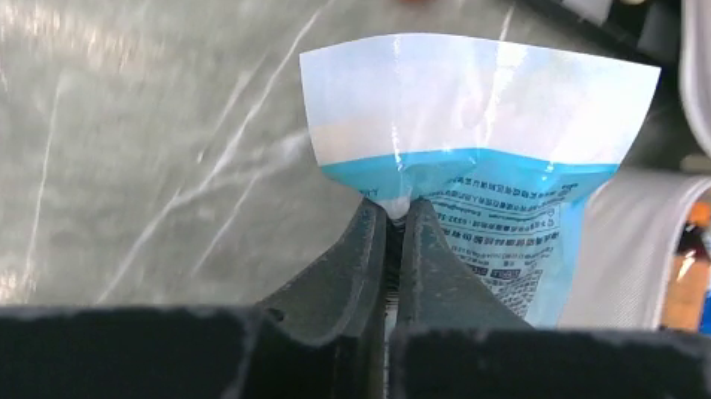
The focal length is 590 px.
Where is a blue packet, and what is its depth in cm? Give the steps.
Pixel: (507, 133)
Edge pixels: (301, 71), (590, 194)
Size in pixels = sqrt((590 - 301)^2 + (194 - 71)^2) = 314 px
Actual size: about 8.3 cm
Depth = focal length * actual size / size in pixels = 590 * 8.3 / 314 = 15.6 cm
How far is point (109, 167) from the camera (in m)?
0.280
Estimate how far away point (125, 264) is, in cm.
28.3
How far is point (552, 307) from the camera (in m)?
0.175
